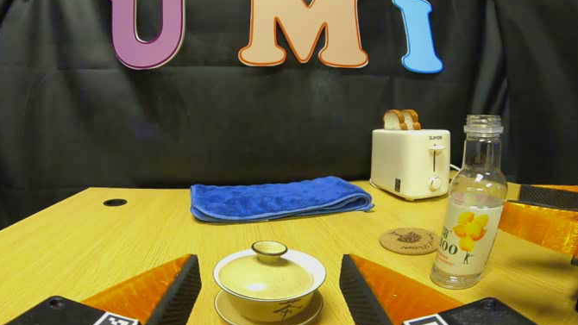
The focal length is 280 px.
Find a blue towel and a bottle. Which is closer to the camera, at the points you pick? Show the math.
Blue towel: pixel (225, 203), depth ≈ 48.5 cm
Bottle: pixel (478, 184), depth ≈ 18.7 cm
Depths: 18.7 < 48.5
Closer: bottle
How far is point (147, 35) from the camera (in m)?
0.588
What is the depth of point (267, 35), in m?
0.619
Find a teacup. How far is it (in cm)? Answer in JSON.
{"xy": [267, 277], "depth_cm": 17.3}
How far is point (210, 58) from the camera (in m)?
0.625
